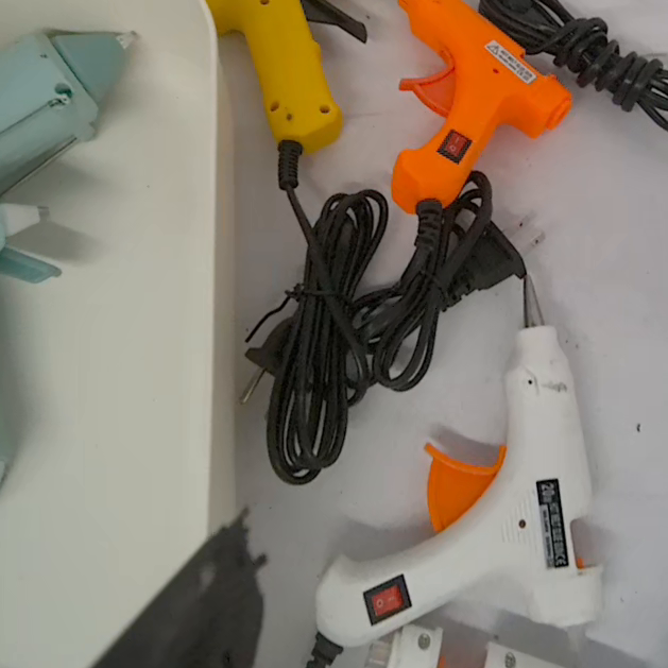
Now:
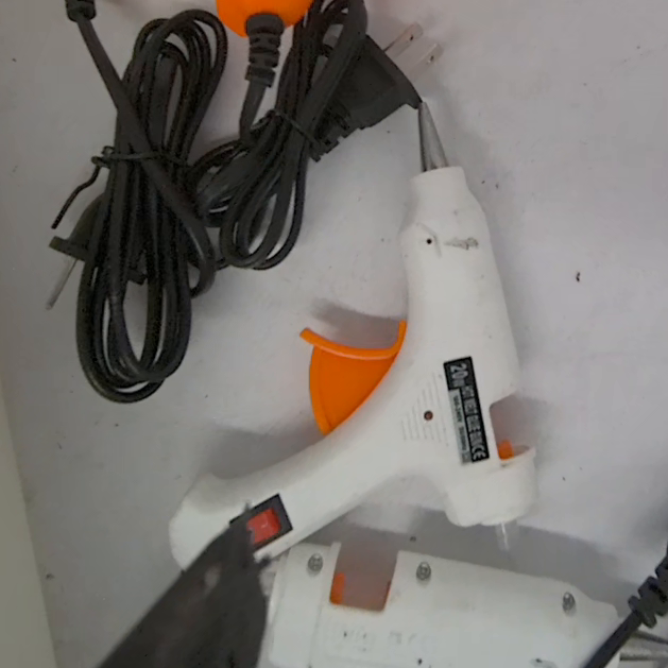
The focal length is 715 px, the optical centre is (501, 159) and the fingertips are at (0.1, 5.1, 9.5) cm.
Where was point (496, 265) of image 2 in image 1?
[578, 408]
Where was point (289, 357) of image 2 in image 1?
[411, 469]
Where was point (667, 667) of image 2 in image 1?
out of view
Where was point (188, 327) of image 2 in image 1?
[344, 429]
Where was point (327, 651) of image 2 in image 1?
out of view
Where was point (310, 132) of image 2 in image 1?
[445, 288]
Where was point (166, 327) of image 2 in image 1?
[326, 428]
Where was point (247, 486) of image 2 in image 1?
[377, 567]
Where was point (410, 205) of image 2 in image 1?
[514, 353]
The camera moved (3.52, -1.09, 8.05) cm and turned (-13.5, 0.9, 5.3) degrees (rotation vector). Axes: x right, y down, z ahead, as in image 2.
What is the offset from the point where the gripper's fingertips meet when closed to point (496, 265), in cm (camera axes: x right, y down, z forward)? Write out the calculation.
Same point in image 1: (578, 408)
Lens distortion: small
With the camera's turn undone = (578, 408) rotated by (13.5, -0.9, -5.3) degrees = (577, 223)
Disparity in x = 577 - 496 = 81 px
Pixels from centre = 577 - 501 = 76 px
Depth = (focal length * move right - pixels from centre * move ahead) / disparity = (715 * 3.52 - 76 * 8.05) / 81 = (2516.8 - 611.8) / 81 = 1905 / 81 = 23.5 cm
Right of the camera ≈ -0.2 cm
Down from the camera ≈ 3.3 cm
Offset = (right, down, depth) - fingertips = (-0.2, 3.3, 23.5) - (0.1, 5.1, 9.5) = (-0.3, -1.8, 14.0) cm
If I closed now, would that point be between the fingertips? no
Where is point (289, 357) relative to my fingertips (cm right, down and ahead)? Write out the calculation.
Same point in image 1: (411, 469)
Lens distortion: small
With the camera's turn undone = (411, 469) rotated by (13.5, -0.9, -5.3) degrees = (426, 292)
Disparity in x = 426 - 289 = 137 px
Pixels from centre = 426 - 501 = -75 px
Depth = (focal length * move right - pixels from centre * move ahead) / disparity = (715 * 3.52 - (-75) * 8.05) / 137 = (2516.8 - (-603.75)) / 137 = 3120.55 / 137 = 22.8 cm
Right of the camera ≈ -6.8 cm
Down from the camera ≈ 5.9 cm
Offset = (right, down, depth) - fingertips = (-6.8, 5.9, 22.8) - (0.1, 5.1, 9.5) = (-6.9, 0.8, 13.3) cm
If I closed now, would that point be between the fingertips? no
